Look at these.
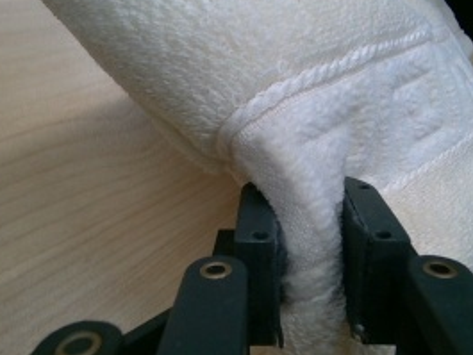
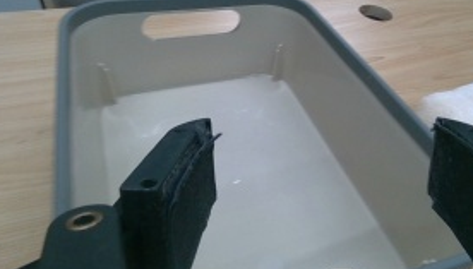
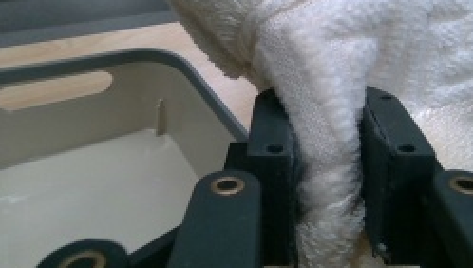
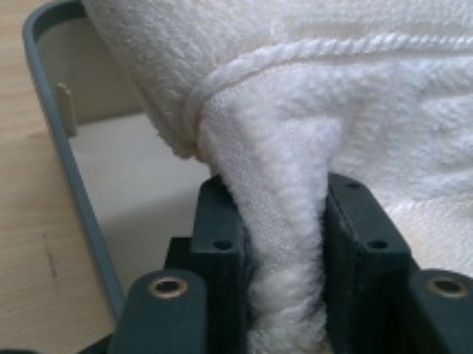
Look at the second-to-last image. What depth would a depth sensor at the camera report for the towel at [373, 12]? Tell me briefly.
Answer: Maybe 9 centimeters.
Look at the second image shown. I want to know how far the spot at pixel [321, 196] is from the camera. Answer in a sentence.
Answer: It's roughly 28 centimeters from the lens.
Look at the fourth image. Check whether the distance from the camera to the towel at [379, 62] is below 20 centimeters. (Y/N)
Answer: Y
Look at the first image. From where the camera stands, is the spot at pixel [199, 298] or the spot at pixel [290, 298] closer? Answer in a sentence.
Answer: The nearer one is the spot at pixel [199, 298].
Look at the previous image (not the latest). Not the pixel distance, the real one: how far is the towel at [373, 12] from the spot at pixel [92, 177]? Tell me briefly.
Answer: Looks like 31 centimeters.
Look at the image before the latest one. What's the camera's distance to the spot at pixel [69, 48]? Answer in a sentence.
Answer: I'd estimate 49 centimeters.
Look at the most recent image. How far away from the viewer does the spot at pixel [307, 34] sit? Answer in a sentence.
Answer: I'd say 10 centimeters.
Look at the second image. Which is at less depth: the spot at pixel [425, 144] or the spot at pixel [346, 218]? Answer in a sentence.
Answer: It looks like the spot at pixel [425, 144] is nearer.
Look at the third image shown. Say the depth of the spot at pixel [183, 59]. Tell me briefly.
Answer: About 34 centimeters.
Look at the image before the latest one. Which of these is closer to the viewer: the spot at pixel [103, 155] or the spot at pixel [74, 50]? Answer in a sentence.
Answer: The spot at pixel [103, 155] is nearer.
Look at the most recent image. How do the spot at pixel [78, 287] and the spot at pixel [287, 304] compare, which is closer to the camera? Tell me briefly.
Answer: The spot at pixel [287, 304], I think.
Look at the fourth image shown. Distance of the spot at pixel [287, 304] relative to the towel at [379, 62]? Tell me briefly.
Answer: About 6 centimeters, straight-line.
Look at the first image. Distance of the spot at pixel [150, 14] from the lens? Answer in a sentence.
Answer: Its depth is about 8 centimeters.
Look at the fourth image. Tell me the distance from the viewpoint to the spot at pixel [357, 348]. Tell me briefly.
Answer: 8 centimeters from the camera.
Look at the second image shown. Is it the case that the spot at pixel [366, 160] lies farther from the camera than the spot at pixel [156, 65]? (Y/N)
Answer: N
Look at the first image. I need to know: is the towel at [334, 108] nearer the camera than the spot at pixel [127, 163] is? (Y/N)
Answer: Y
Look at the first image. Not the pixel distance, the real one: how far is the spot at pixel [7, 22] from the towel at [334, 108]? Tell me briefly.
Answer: Approximately 22 centimeters.
